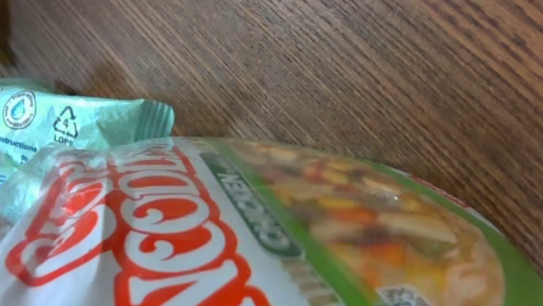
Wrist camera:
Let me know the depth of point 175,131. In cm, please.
It's 14.6 cm away.

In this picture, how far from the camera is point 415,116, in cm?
About 11.0 cm from the camera.

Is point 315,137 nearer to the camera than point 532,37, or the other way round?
Point 532,37 is nearer the lens.

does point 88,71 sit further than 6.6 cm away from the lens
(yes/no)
Yes.

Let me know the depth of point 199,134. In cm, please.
Maybe 14.2 cm.

